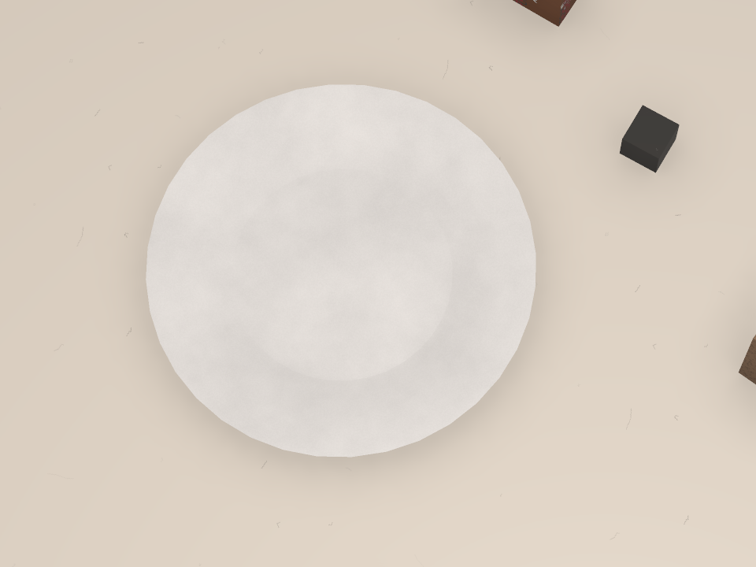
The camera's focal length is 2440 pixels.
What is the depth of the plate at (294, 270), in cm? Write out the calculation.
True size: about 22.1 cm
Endpoints: (146, 270), (535, 270)
Size in the image = 535 - 146 = 389 px
Distance = focal length * true size / size in the image = 2440 * 22.1 / 389 = 138.6 cm
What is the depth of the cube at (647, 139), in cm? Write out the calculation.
True size: about 3.1 cm
Endpoints: (636, 161), (661, 115)
Size in the image = sqrt((661 - 636)^2 + (161 - 115)^2) = 52 px
Distance = focal length * true size / size in the image = 2440 * 3.1 / 52 = 145.5 cm
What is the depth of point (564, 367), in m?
1.385
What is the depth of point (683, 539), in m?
1.354
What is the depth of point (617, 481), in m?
1.365
